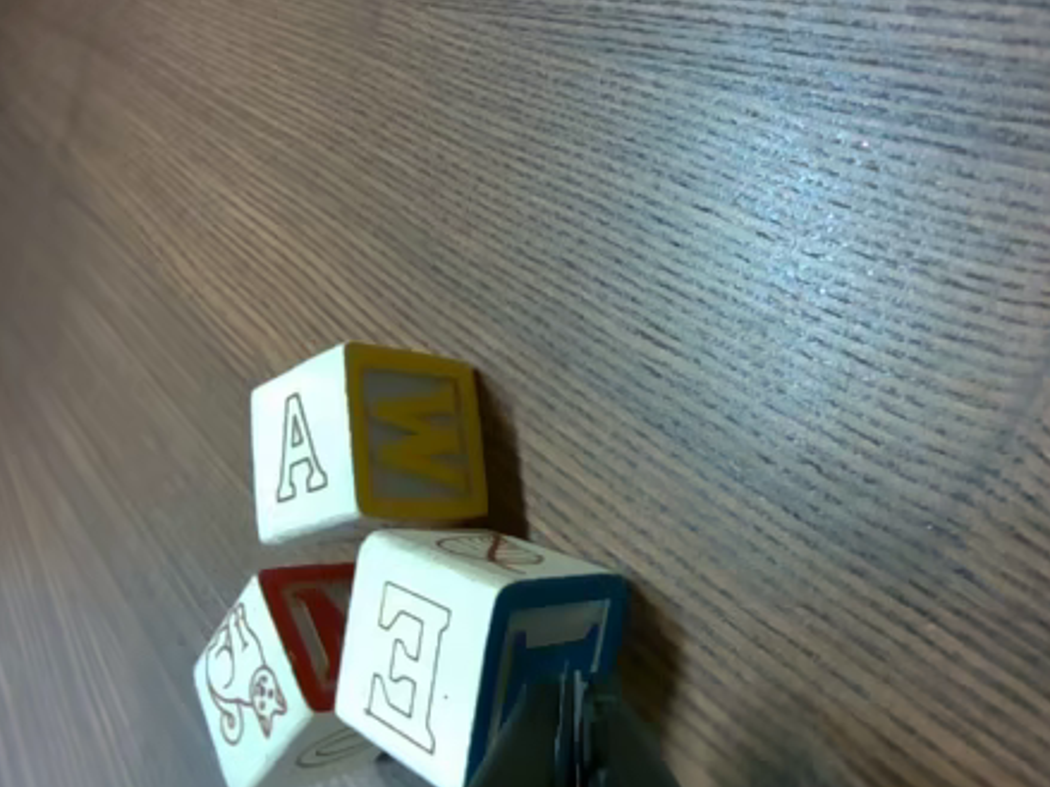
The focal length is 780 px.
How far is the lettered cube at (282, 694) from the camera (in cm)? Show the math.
True size ≈ 3.9 cm
Opposite edges: (266, 569), (294, 785)
Size in the image = sqrt((294 - 266)^2 + (785 - 569)^2) = 218 px
Distance = focal length * true size / size in the image = 780 * 3.9 / 218 = 14.0 cm
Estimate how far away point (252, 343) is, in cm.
20.5
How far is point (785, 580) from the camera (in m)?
0.11
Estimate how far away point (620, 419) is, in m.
0.13
